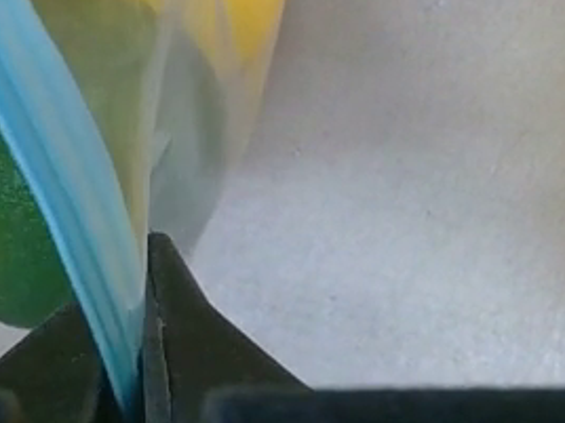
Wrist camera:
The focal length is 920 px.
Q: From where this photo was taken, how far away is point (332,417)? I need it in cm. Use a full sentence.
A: The depth at point (332,417) is 3.6 cm.
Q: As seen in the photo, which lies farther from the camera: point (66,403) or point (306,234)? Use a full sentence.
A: In terms of distance to the camera, between point (66,403) and point (306,234) the larger belongs to point (306,234).
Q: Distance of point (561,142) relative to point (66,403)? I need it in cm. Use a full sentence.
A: The distance from point (66,403) to point (561,142) is 22.1 cm.
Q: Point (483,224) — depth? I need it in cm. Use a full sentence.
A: Point (483,224) sits 28.5 cm from the camera.
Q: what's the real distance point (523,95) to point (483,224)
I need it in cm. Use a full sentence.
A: The Euclidean distance from point (523,95) to point (483,224) measures 4.0 cm.
